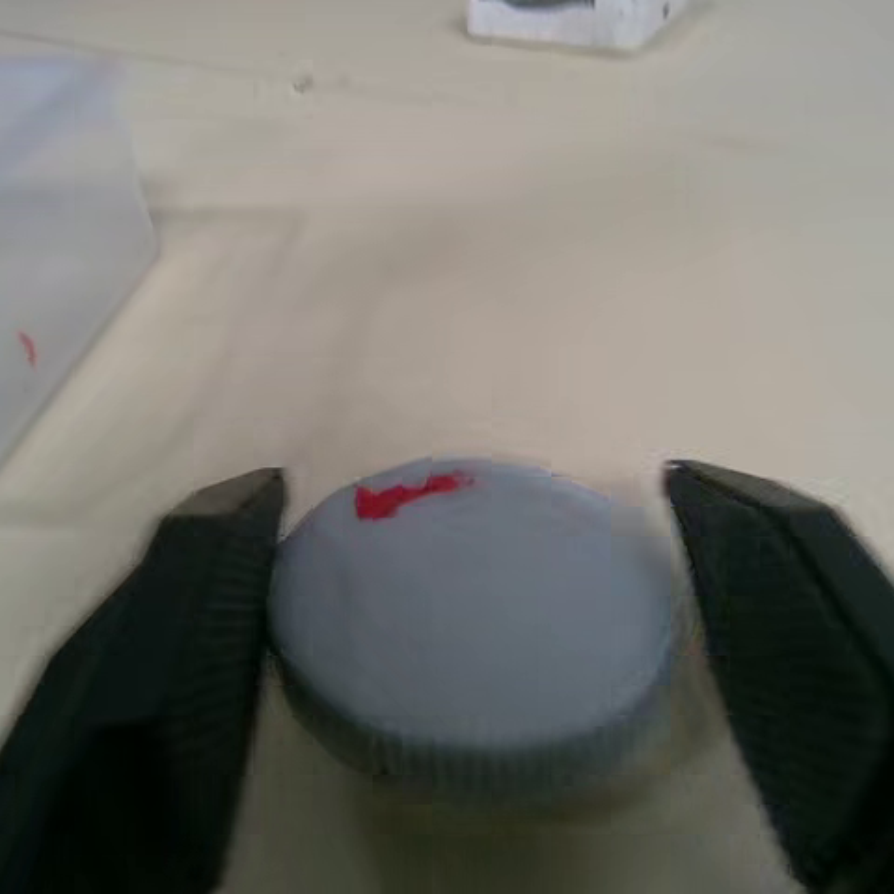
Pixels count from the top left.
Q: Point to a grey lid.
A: [470, 624]
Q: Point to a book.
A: There isn't a book in this view.
